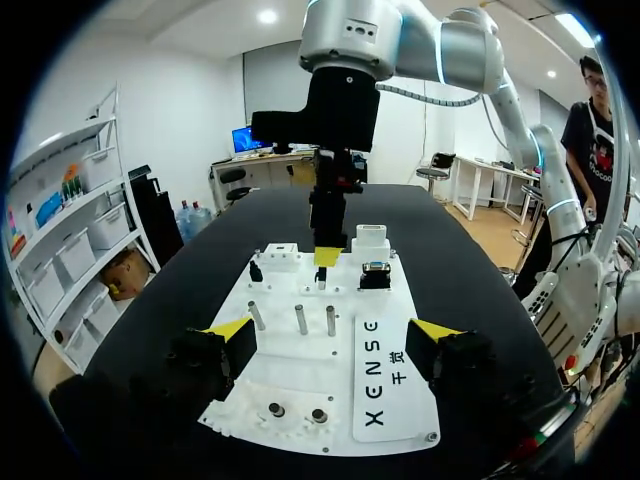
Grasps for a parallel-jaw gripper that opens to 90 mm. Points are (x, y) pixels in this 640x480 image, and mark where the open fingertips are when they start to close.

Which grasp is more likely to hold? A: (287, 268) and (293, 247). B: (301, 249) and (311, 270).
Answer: A

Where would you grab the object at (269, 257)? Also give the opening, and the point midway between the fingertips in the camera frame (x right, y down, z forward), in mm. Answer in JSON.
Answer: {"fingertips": [[257, 258], [305, 255]], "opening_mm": 84, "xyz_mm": [-82, 21, 348]}

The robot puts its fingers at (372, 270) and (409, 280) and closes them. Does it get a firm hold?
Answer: No

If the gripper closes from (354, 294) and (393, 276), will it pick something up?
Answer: Yes

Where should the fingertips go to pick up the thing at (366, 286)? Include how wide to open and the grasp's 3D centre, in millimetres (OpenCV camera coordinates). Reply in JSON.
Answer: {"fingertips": [[355, 278], [394, 290]], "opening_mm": 55, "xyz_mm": [58, 51, 264]}

